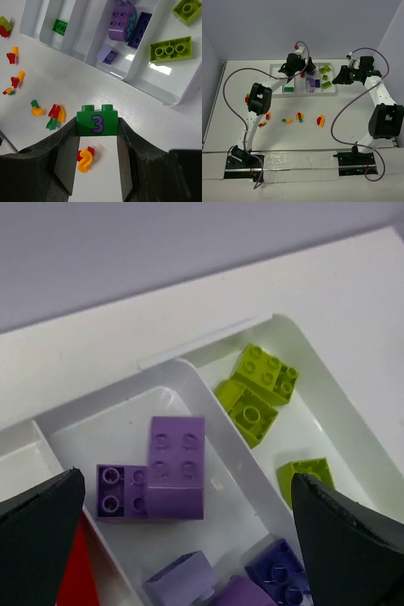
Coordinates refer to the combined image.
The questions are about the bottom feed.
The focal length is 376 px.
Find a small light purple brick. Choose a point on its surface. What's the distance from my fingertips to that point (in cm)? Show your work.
Where the fingertips would meet: pixel (186, 478), depth ≈ 14.9 cm
Small light purple brick: pixel (181, 582), depth ≈ 19.5 cm
Ahead = object depth − fingertip depth = 19.5 − 14.9 = 4.6 cm
Right of the fingertips ≈ -0.5 cm
Down from the fingertips ≈ 6.0 cm
Straight-line distance = √(ahead² + right² + down²) = √(4.6² + (-0.5)² + 6.0²) = 7.6 cm
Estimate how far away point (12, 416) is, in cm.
23.1
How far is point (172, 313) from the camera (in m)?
0.30
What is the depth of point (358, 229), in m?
0.44
